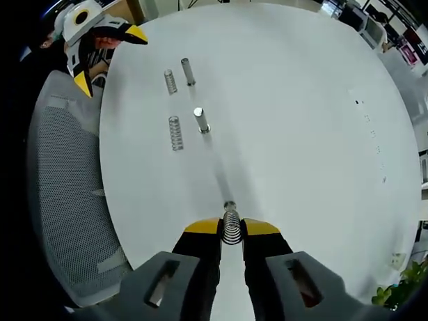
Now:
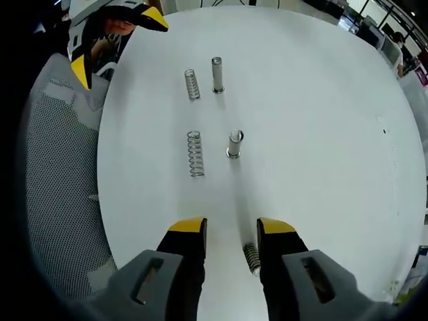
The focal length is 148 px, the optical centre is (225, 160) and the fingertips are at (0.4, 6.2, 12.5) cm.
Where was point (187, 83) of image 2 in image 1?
[166, 81]
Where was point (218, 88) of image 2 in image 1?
[190, 82]
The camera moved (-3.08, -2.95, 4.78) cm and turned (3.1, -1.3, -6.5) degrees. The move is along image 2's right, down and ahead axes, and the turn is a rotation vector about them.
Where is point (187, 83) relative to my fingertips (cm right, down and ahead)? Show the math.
Same point in image 1: (166, 81)
Lens distortion: too large to triangulate
Estimated depth ≈ 19.4 cm
Right of the camera ≈ -5.7 cm
Down from the camera ≈ -11.4 cm
Offset = (right, down, depth) − fingertips = (-5.7, -11.4, 19.4) − (0.4, 6.2, 12.5) = (-6.1, -17.6, 6.9) cm
If I closed now, would that point be between the fingertips? no
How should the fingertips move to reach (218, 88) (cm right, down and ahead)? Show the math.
Same point in image 1: (190, 82)
Lens distortion: too large to triangulate
Estimated depth ≈ 18.8 cm
Right of the camera ≈ -1.1 cm
Down from the camera ≈ -9.9 cm
Offset = (right, down, depth) − fingertips = (-1.1, -9.9, 18.8) − (0.4, 6.2, 12.5) = (-1.5, -16.1, 6.3) cm
If I closed now, would that point be between the fingertips? no
